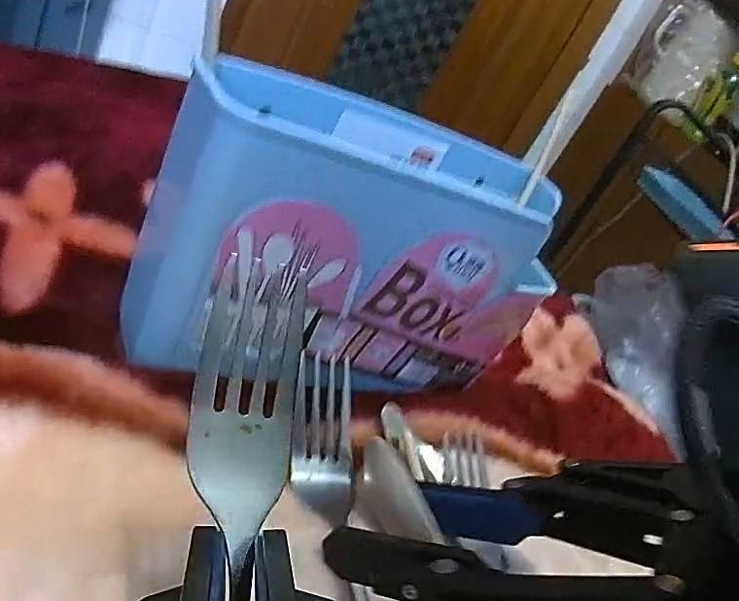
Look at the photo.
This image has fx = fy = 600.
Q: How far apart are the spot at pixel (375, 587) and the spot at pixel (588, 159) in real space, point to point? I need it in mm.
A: around 1340 mm
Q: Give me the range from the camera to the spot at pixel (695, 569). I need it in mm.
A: around 126 mm
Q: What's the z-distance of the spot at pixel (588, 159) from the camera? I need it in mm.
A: around 1326 mm
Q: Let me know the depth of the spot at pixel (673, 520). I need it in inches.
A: around 6.2 in
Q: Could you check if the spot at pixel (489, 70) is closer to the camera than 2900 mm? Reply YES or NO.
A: YES
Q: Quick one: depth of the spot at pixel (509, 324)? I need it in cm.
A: around 29.0 cm
